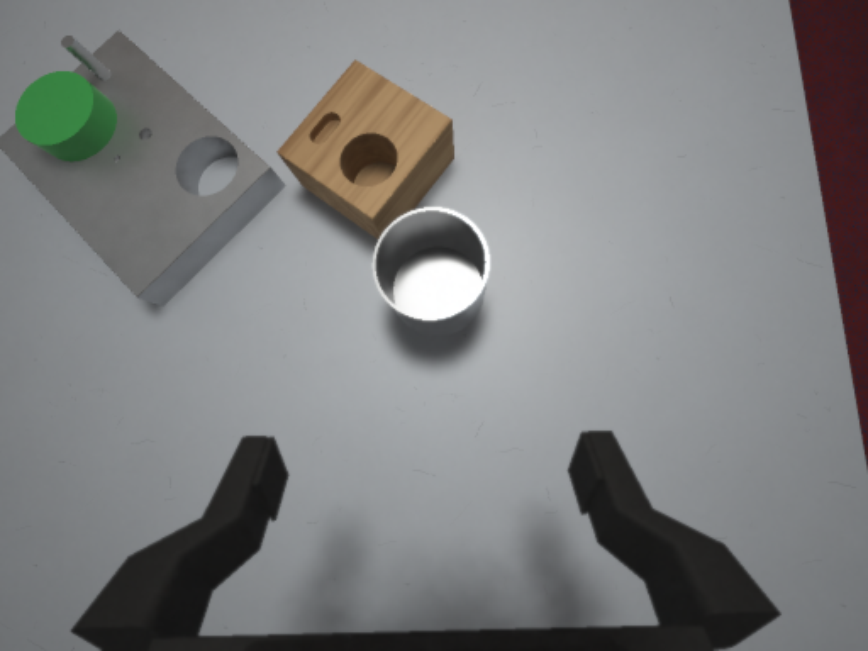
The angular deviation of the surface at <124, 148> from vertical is 89°.
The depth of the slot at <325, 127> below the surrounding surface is 7 millimetres.
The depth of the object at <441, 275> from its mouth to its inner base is 53 millimetres.
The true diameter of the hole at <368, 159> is 35 millimetres.
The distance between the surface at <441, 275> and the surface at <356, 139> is 98 millimetres.
